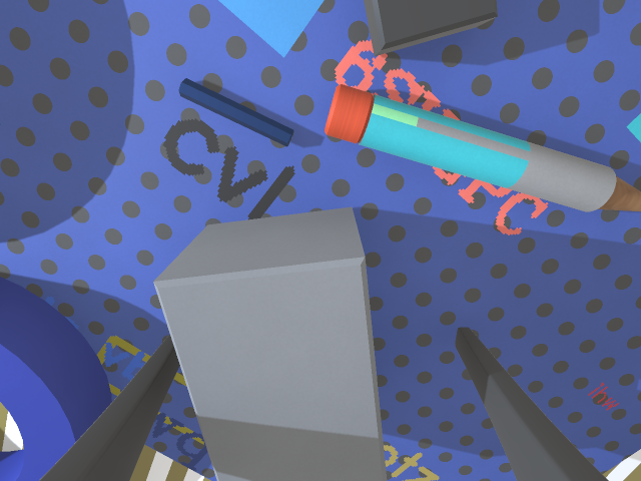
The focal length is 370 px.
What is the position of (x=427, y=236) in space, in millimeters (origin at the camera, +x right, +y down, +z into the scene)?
(38, -1, 131)

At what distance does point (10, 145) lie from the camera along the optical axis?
0.122m

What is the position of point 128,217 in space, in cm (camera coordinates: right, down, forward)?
(-6.7, -0.8, 13.0)

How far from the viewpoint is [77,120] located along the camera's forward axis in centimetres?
11.9

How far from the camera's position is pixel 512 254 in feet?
0.436

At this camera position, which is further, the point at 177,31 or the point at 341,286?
the point at 177,31

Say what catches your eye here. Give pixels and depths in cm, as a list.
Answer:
- block (278,348): 9.3 cm
- marker (476,152): 10.6 cm

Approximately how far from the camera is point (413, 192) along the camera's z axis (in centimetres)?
12.6

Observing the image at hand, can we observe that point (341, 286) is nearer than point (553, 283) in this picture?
Yes

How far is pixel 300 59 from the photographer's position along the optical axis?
0.367 ft

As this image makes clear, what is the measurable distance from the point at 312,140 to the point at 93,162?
7.4cm

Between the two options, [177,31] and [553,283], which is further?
[553,283]

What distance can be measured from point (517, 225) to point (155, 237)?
0.420ft

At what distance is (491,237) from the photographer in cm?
13.1

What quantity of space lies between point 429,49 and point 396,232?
58 mm

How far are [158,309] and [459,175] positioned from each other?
0.395 feet

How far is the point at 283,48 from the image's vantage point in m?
0.111

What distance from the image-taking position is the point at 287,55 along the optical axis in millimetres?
111
